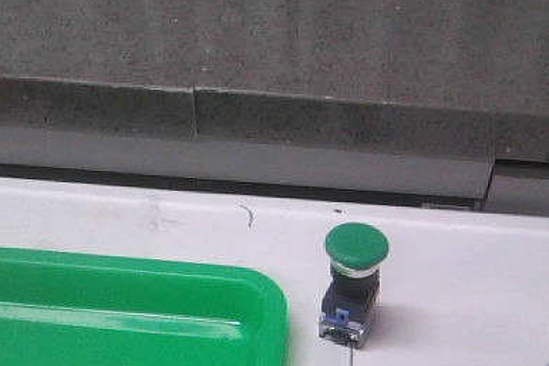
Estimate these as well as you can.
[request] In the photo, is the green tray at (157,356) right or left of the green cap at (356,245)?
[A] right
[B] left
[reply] [B]
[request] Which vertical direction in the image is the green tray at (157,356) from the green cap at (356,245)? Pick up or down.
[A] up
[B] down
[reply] [B]
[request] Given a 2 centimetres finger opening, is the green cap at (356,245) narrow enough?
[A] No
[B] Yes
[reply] [A]
